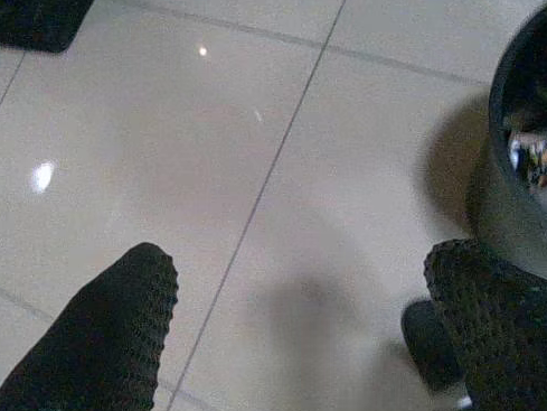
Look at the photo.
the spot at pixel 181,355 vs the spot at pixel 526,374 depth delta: 0.566 m
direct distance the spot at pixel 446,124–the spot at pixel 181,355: 0.490 m
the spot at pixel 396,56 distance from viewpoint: 0.669 m
